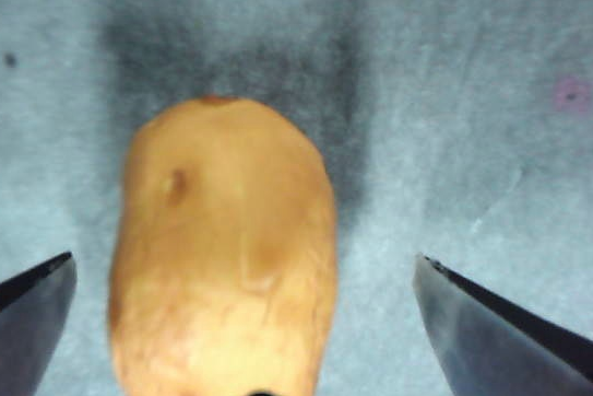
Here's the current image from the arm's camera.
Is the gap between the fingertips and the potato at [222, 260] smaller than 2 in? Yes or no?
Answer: Yes.
